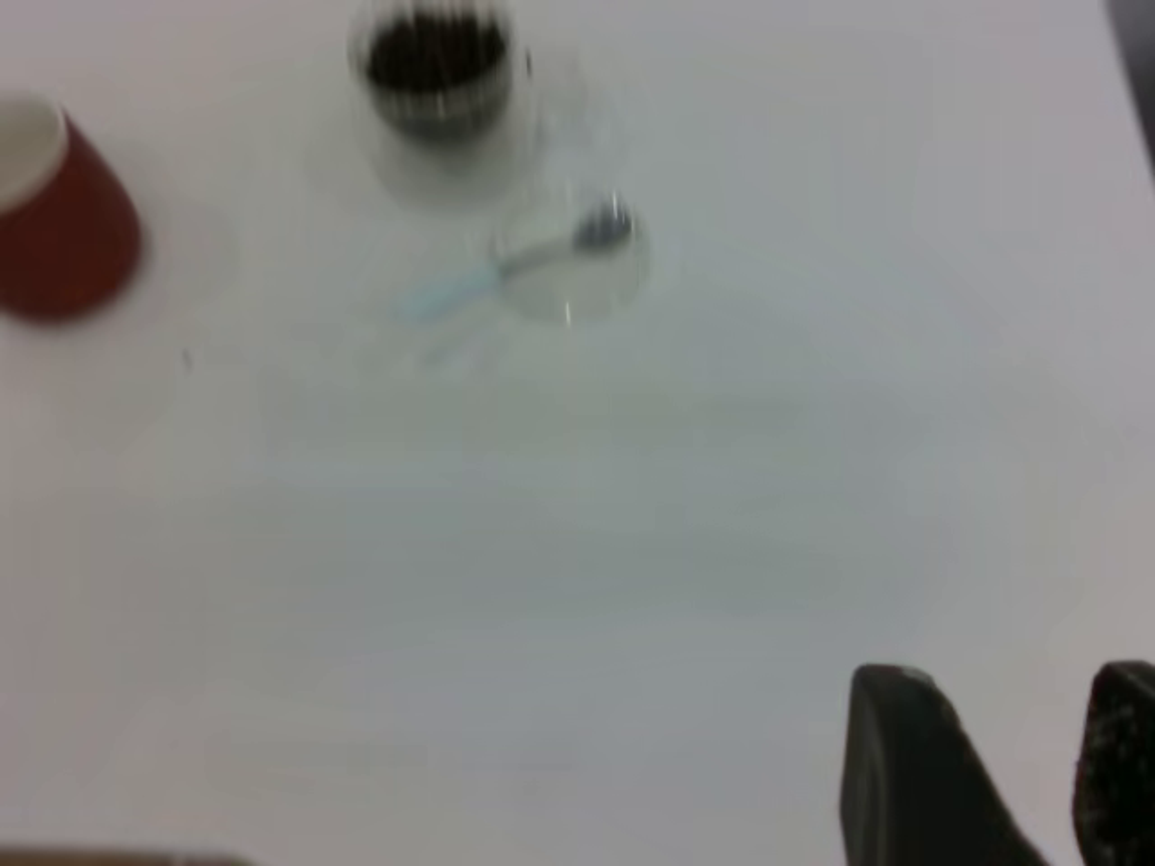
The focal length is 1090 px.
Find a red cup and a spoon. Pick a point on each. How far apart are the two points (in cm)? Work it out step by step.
Red cup: at (69, 226), depth ≈ 55.0 cm
Spoon: at (607, 224), depth ≈ 59.0 cm
Gap across the image ≈ 26.9 cm
Depth gap = 59.0 - 55.0 = 4.0 cm
Straight-line distance = √(gap across the image² + depth gap²) = √(26.9² + 4.0²) = 27.2 cm
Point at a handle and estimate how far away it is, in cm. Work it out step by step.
Location: (423, 305)
Edges: (395, 314), (503, 278)
Size in pixels = √((503 - 395)² + (314 - 278)²) = 114 px
True size ≈ 5.9 cm
Distance from the camera = focal length × true size / size in pixels = 1090 × 5.9 / 114 = 56.4 cm
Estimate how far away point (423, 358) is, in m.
0.557
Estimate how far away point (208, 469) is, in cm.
53.3
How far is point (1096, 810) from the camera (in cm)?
12.4
